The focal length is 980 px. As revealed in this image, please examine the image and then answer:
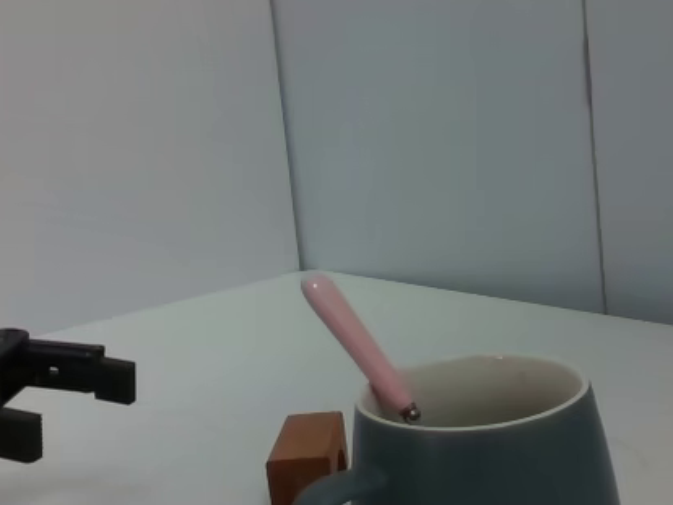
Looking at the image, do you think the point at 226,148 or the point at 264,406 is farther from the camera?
the point at 226,148

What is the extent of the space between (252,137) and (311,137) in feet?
0.20

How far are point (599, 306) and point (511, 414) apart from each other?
442 millimetres

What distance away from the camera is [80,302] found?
92.3cm

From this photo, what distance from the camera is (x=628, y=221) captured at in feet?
2.41

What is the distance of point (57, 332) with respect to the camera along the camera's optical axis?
90.8 cm

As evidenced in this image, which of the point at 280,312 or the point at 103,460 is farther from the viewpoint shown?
the point at 280,312

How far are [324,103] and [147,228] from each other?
0.697 ft

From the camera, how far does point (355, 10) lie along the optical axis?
91.4cm

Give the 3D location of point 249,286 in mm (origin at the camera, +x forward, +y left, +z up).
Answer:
(1021, 90, -35)

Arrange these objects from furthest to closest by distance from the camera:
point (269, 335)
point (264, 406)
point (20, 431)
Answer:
point (269, 335)
point (264, 406)
point (20, 431)

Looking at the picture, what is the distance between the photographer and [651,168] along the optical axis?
70.9 centimetres

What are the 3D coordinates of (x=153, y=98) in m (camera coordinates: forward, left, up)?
(0.940, 0.173, 0.146)

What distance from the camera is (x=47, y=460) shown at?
0.58 m

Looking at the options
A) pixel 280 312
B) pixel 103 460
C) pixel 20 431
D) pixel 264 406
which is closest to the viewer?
pixel 20 431

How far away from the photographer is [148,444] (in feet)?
1.93

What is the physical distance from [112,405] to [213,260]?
1.133 feet

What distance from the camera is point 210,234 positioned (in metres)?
0.99

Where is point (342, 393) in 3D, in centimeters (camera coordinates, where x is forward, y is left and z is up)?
(63.6, -0.4, -9.2)

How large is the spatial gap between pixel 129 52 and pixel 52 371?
505 millimetres

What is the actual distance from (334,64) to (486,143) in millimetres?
203

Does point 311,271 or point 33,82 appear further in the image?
point 311,271

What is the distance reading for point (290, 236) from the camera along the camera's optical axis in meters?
1.05
